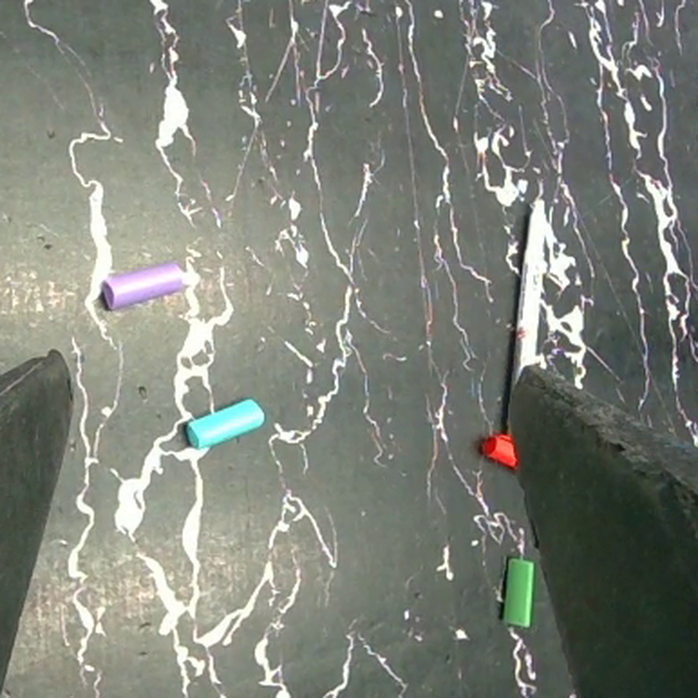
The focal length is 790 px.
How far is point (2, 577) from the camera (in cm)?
11.5
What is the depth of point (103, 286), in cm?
30.8
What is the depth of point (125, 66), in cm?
32.8
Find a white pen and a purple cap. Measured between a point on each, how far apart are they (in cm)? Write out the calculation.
White pen: pixel (530, 302), depth ~ 41.5 cm
Purple cap: pixel (158, 281), depth ~ 31.5 cm
Difference in the image plane ~ 18.1 cm
Depth difference = 41.5 - 31.5 = 10.0 cm
Distance = sqrt(difference in the image plane**2 + depth difference**2) = sqrt(18.1**2 + 10.0**2) = 20.7 cm
